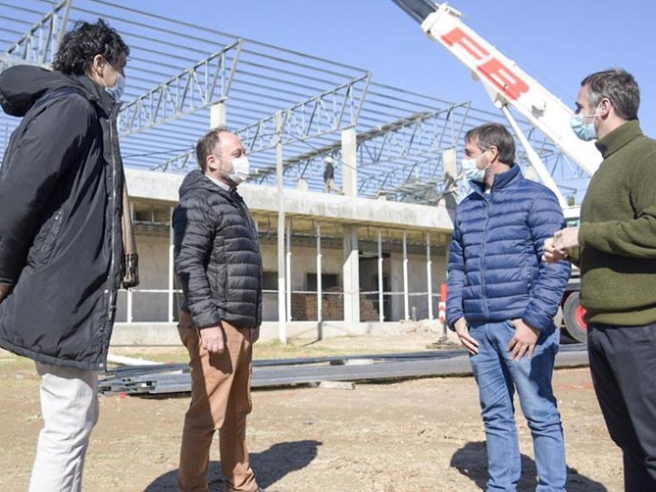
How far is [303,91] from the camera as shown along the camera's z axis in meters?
23.7

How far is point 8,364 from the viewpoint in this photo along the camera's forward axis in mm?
11482

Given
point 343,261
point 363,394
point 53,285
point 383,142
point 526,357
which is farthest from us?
point 383,142

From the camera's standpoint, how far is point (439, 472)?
14.0 feet

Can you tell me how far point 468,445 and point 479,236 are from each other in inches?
83.5

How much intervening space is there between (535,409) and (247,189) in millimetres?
16897

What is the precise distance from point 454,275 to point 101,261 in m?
2.06

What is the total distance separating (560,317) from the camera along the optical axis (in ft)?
45.0

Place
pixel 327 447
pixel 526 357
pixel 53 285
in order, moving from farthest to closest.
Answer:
1. pixel 327 447
2. pixel 526 357
3. pixel 53 285

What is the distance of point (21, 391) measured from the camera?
27.3ft

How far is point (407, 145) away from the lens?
28746mm

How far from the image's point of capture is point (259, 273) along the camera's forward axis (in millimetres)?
3757

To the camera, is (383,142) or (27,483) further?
(383,142)

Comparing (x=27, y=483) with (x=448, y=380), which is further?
(x=448, y=380)

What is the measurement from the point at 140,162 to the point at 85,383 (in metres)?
28.7

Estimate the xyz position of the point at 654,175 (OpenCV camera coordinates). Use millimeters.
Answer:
(1247, -268, 2644)

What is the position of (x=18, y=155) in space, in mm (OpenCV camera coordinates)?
(-1135, -332, 2508)

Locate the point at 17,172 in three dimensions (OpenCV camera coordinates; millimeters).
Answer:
(-1121, -267, 2467)

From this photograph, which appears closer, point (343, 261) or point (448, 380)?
point (448, 380)

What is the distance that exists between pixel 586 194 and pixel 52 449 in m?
2.35

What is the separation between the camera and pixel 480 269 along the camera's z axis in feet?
12.1

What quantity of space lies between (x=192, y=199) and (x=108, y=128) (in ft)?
2.98

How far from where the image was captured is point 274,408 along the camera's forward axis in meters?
7.06
